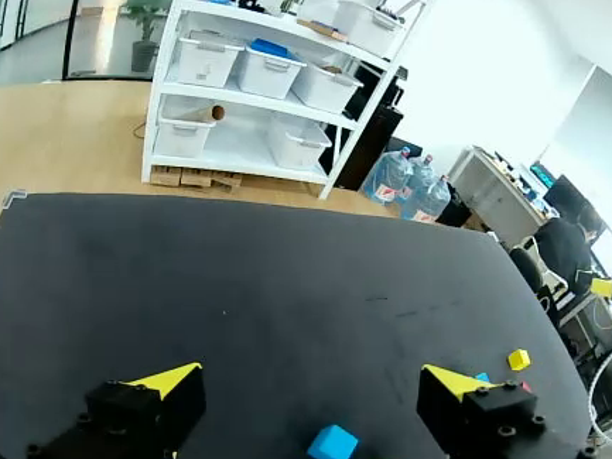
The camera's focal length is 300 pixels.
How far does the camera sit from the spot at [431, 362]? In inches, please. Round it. 14
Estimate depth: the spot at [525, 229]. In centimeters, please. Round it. 240
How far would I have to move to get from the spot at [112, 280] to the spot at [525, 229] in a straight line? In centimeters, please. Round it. 321
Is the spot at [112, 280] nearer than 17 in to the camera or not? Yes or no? Yes.
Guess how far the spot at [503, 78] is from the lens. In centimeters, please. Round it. 198
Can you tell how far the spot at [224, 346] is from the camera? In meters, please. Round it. 0.27
